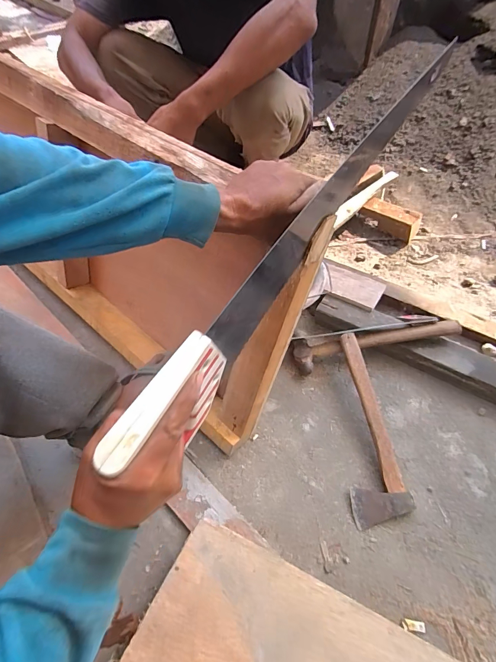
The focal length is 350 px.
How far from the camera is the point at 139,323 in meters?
0.749

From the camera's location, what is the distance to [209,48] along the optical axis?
0.915 metres

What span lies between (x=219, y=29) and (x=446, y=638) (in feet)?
4.176

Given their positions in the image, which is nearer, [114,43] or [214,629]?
[214,629]

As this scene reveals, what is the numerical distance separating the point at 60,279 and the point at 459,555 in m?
0.934

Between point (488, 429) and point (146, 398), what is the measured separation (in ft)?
2.210

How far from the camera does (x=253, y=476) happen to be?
606 mm

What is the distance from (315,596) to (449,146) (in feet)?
4.069

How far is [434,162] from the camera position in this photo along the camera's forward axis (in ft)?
3.596

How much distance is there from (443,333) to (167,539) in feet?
2.065

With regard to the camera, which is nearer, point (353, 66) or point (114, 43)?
point (114, 43)

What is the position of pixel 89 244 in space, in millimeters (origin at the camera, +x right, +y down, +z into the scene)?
(-138, -75, 305)

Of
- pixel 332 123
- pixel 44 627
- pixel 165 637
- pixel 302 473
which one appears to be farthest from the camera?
pixel 332 123

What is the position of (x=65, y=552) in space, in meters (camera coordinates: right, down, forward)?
(-0.137, 0.166, 0.264)

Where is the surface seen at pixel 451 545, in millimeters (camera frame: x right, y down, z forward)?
(317, 333, 547)

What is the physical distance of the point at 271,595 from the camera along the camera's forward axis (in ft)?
1.449

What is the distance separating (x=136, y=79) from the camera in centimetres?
84.7

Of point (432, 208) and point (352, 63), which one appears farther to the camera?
point (352, 63)

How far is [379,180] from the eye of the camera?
39.96 inches

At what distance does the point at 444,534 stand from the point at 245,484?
0.324m

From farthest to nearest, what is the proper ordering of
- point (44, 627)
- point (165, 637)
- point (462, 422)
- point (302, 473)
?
point (462, 422), point (302, 473), point (165, 637), point (44, 627)

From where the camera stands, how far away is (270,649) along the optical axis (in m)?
0.405

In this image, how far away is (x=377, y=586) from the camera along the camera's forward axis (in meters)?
0.513
